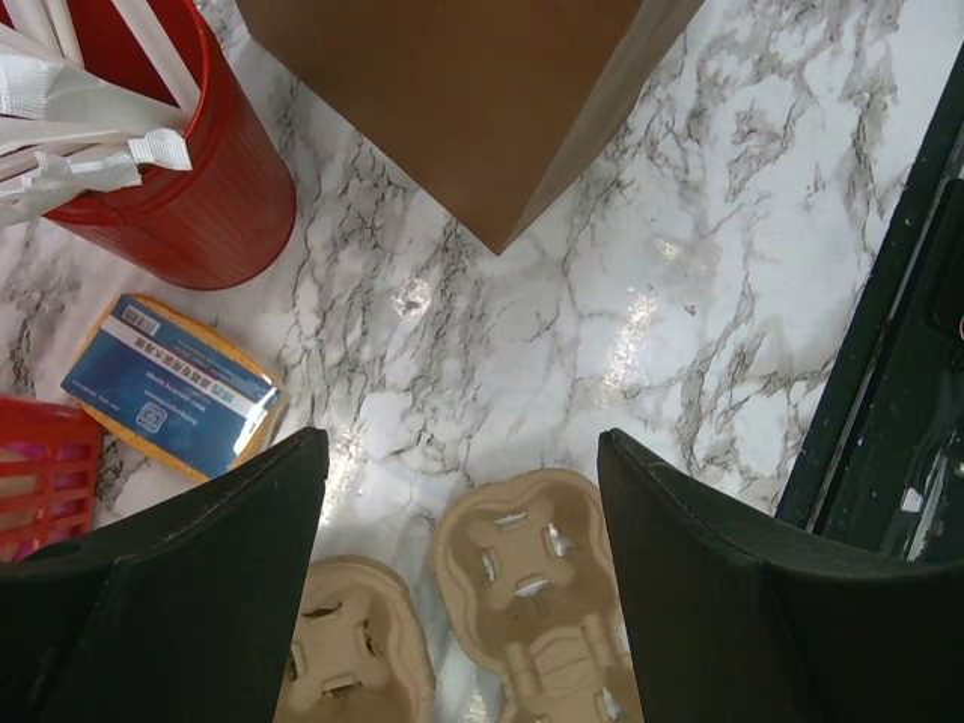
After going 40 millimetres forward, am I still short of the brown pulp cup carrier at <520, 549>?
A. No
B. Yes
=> B.
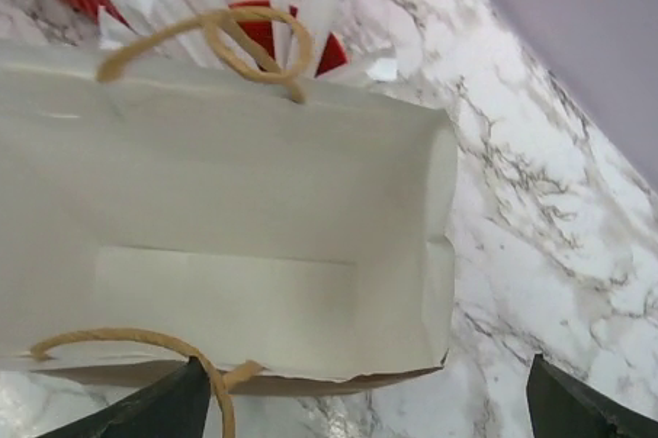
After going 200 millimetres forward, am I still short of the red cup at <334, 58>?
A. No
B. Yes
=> B.
